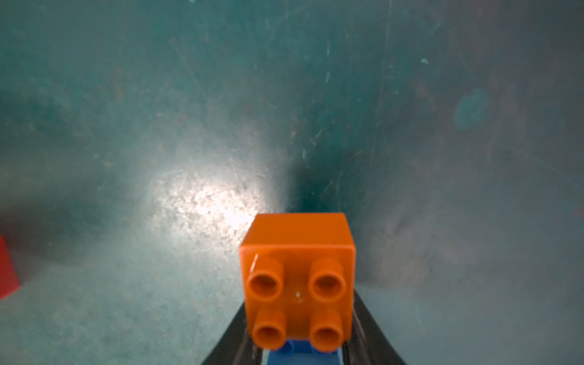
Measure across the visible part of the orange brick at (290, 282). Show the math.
Actual size ≈ 3.2 cm
Edges: (243, 282), (353, 282)
Size in pixels = 353 − 243 = 110 px
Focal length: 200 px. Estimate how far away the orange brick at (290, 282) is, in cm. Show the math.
Depth = focal length × actual size ÷ size in pixels = 200 × 3.2 ÷ 110 = 5.8 cm
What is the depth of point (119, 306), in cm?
12.0
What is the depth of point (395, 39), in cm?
7.7
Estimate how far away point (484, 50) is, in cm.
7.6
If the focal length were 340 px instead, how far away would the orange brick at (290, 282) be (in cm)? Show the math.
Depth = focal length × actual size ÷ size in pixels = 340 × 3.2 ÷ 110 = 9.9 cm
